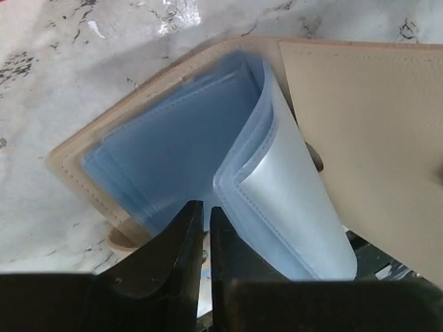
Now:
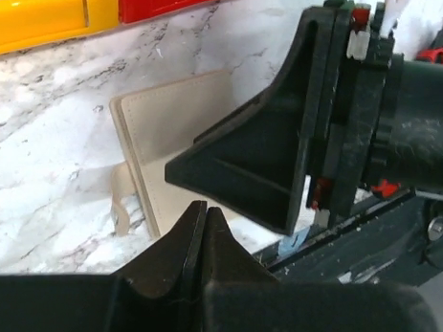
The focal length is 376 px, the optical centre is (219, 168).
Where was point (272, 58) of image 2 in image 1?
[308, 11]
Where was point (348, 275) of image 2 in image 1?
[387, 269]
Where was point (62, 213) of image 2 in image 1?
out of view
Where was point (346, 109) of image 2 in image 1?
out of view
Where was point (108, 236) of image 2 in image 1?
hidden
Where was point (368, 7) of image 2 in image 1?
out of view
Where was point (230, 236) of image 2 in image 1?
on the gripper
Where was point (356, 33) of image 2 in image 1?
moved
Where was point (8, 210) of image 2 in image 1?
out of view
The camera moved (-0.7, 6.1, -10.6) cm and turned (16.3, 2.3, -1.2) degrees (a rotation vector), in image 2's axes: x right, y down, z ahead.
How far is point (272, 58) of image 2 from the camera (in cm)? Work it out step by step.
In image 1: (308, 11)
Lens distortion: small
Corrected for the turn = (308, 11) rotated by (-16.3, -2.3, 1.2) degrees = (288, 128)
Parallax in y = 128 − 58 = 70 px
Pixels from centre = 128 − 168 = -40 px
Depth = (focal length × move down − pixels from centre × move ahead) ÷ parallax = (376 × 6.1 − (-40) × (-10.6)) ÷ 70 = (2293.6 − 424) ÷ 70 = 1869.6 ÷ 70 = 26.7 cm
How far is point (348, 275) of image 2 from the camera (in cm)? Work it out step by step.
In image 1: (387, 269)
Lens distortion: small
Corrected for the turn = (387, 269) rotated by (-16.3, -2.3, 1.2) degrees = (386, 398)
Parallax in y = 398 − 275 = 123 px
Pixels from centre = 398 − 168 = 230 px
Depth = (focal length × move down − pixels from centre × move ahead) ÷ parallax = (376 × 6.1 − 230 × (-10.6)) ÷ 123 = (2293.6 − (-2438)) ÷ 123 = 4731.6 ÷ 123 = 38.5 cm
